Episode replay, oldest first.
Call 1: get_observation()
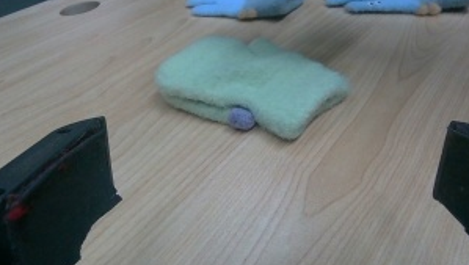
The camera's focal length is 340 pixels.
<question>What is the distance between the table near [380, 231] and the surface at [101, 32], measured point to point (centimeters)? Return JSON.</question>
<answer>{"answer_cm": 32.4}</answer>
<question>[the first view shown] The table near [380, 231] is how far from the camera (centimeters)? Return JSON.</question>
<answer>{"answer_cm": 14.0}</answer>
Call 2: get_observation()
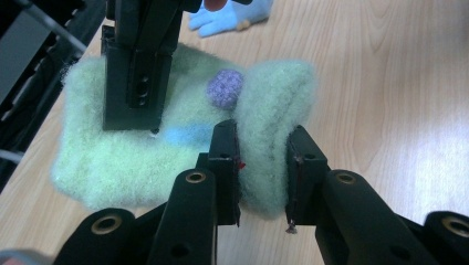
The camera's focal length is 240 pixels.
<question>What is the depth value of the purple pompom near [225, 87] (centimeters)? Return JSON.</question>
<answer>{"answer_cm": 10.8}</answer>
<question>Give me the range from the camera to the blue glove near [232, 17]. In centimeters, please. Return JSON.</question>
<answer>{"answer_cm": 32.3}</answer>
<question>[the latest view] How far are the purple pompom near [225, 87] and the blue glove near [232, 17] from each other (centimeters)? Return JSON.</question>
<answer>{"answer_cm": 25.4}</answer>
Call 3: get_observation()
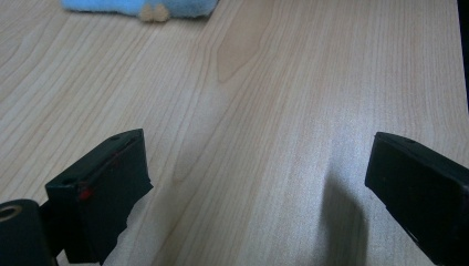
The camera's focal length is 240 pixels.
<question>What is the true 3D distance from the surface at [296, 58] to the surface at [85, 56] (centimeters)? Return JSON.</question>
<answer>{"answer_cm": 12.4}</answer>
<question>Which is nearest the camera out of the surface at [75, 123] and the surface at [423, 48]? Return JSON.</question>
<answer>{"answer": "surface at [75, 123]"}</answer>
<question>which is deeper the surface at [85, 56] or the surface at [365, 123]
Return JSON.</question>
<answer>{"answer": "surface at [85, 56]"}</answer>
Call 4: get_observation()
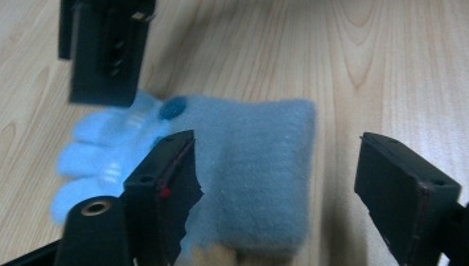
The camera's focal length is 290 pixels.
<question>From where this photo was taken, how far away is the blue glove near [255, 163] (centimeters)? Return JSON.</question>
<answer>{"answer_cm": 11.7}</answer>
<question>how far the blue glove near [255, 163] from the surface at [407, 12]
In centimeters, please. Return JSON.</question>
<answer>{"answer_cm": 13.3}</answer>
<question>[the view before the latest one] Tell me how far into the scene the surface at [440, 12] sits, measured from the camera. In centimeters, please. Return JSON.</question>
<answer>{"answer_cm": 15.5}</answer>
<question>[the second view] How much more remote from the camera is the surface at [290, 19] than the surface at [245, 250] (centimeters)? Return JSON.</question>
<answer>{"answer_cm": 9.1}</answer>
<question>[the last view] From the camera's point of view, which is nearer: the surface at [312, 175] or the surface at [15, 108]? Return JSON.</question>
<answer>{"answer": "surface at [312, 175]"}</answer>
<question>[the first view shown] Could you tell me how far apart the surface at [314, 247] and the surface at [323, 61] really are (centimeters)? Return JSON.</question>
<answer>{"answer_cm": 15.3}</answer>
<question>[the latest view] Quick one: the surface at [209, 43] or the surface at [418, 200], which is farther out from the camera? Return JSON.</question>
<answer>{"answer": "surface at [209, 43]"}</answer>
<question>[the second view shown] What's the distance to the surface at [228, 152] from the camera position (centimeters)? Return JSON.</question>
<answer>{"answer_cm": 7.8}</answer>
